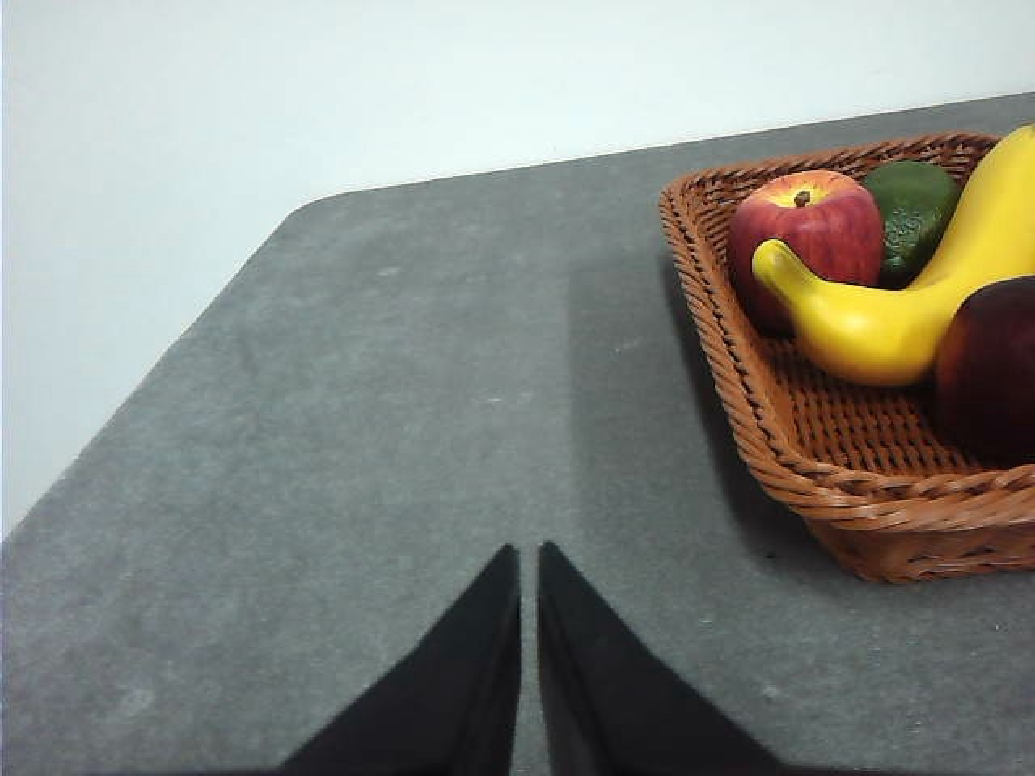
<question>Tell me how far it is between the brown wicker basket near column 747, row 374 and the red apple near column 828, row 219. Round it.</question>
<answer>A straight line from the brown wicker basket near column 747, row 374 to the red apple near column 828, row 219 would be 11 centimetres long.</answer>
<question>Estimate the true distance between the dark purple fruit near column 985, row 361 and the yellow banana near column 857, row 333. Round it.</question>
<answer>Taking depth into account, the dark purple fruit near column 985, row 361 and the yellow banana near column 857, row 333 are 5 centimetres apart.</answer>
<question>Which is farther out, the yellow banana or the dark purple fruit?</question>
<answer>Given the yellow banana and the dark purple fruit, the farther one from the lens is the yellow banana.</answer>
